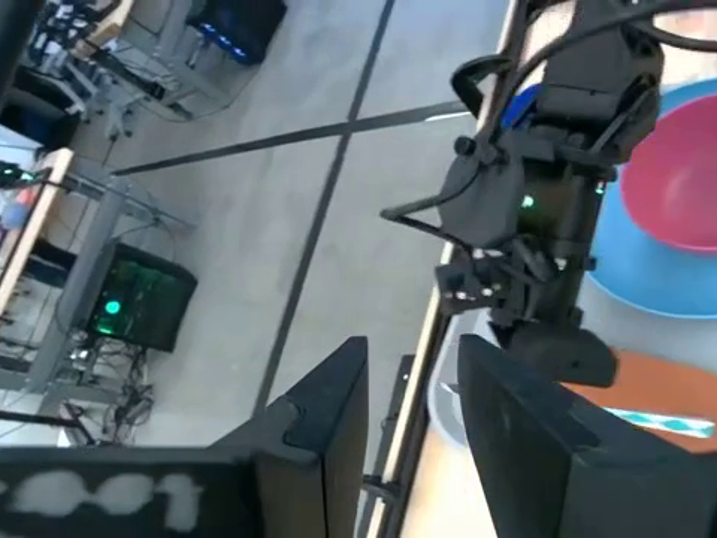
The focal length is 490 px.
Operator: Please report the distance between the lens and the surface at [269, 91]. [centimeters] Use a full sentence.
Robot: The surface at [269, 91] appears at a camera distance of 340 centimeters.
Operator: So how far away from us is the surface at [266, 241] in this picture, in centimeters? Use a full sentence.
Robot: The surface at [266, 241] has a depth from the camera of 266 centimeters.
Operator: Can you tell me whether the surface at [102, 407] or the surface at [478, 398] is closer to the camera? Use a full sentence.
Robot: Out of the surface at [102, 407] and the surface at [478, 398], closest to the camera is the surface at [478, 398].
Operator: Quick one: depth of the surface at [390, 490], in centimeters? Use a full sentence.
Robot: Judging by eye, the surface at [390, 490] is 56 centimeters from the camera.
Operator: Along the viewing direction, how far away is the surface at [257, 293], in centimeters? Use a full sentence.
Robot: The surface at [257, 293] appears at a camera distance of 253 centimeters.
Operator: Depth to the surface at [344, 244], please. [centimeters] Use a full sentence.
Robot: The surface at [344, 244] has a depth from the camera of 222 centimeters.
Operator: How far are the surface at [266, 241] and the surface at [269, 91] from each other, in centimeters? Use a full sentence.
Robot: The segment joining the surface at [266, 241] and the surface at [269, 91] has a length of 132 centimeters.
